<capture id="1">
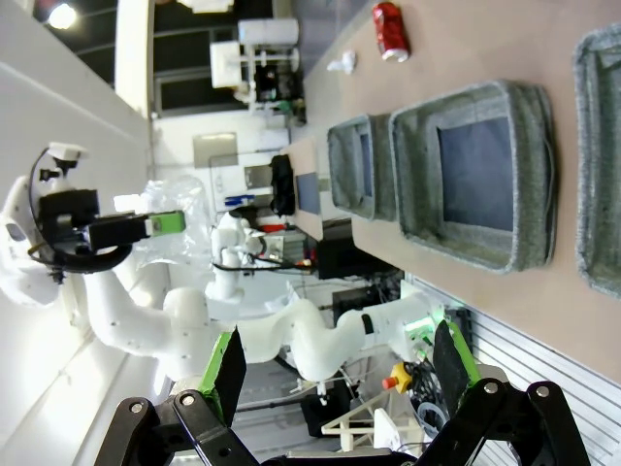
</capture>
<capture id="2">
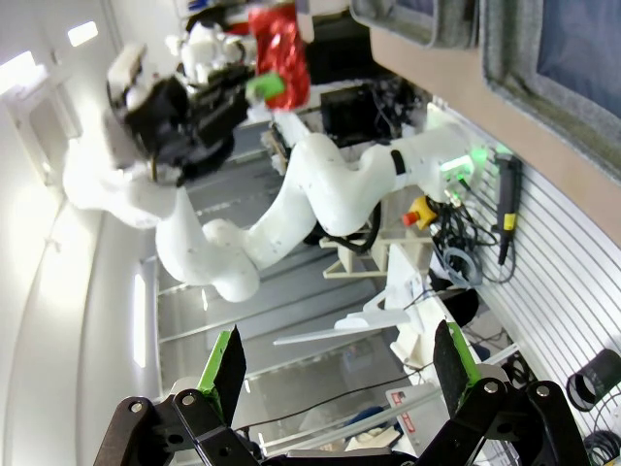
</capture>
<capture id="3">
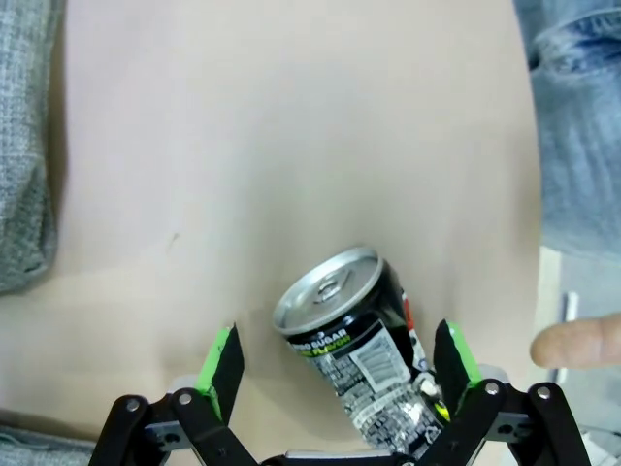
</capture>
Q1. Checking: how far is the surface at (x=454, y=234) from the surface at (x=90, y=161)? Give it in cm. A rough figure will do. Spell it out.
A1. Eighteen centimetres.

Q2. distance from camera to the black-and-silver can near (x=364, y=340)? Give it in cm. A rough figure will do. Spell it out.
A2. Twelve centimetres.

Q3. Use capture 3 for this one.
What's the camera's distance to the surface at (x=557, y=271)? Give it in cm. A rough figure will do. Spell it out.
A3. One hundred twenty-six centimetres.

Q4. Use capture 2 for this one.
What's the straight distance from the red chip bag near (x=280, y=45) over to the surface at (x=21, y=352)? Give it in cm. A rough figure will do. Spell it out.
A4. One hundred eighty-six centimetres.

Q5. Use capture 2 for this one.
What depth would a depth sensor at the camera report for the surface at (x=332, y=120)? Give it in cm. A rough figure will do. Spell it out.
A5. Two hundred fifty-six centimetres.

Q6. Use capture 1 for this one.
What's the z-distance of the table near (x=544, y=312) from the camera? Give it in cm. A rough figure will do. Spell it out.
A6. Thirty-eight centimetres.

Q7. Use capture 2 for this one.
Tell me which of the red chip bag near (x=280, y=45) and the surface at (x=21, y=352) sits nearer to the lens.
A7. The red chip bag near (x=280, y=45).

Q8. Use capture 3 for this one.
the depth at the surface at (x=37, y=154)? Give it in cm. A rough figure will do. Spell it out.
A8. Eleven centimetres.

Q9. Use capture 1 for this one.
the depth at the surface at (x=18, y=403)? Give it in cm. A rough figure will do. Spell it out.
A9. One hundred thirty-one centimetres.

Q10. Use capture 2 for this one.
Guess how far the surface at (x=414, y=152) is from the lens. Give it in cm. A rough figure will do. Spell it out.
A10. Seventy-four centimetres.

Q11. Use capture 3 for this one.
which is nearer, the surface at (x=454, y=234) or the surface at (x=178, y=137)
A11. The surface at (x=178, y=137).

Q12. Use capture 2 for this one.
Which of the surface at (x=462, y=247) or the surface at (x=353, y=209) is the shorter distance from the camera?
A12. The surface at (x=353, y=209).

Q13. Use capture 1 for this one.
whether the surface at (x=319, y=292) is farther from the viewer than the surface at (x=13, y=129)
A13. Yes.

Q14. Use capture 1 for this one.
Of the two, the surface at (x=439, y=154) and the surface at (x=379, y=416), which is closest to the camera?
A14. The surface at (x=439, y=154).

